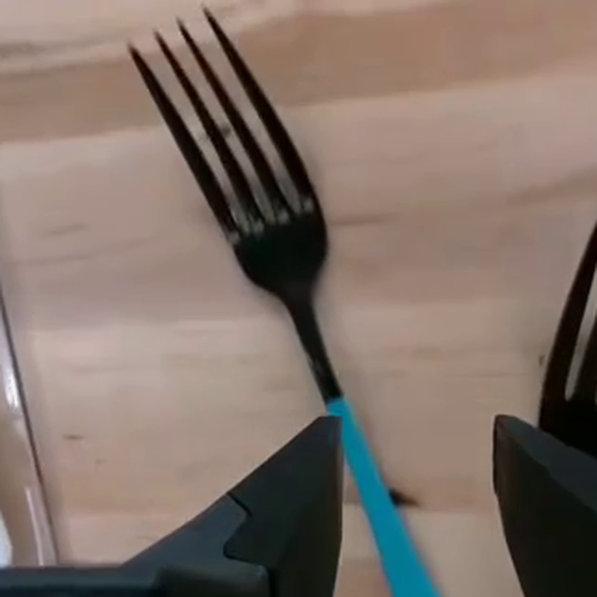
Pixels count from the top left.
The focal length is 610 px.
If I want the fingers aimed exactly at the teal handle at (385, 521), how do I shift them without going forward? 0.3 inches left and 1.2 inches down
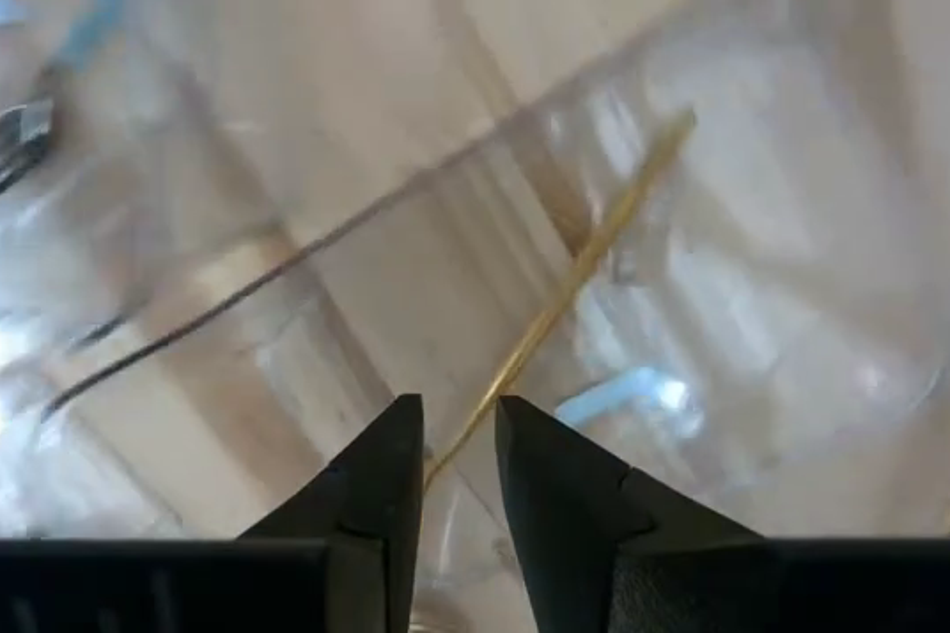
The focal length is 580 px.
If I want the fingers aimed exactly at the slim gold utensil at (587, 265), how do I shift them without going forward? 2.1 inches right and 0.2 inches up
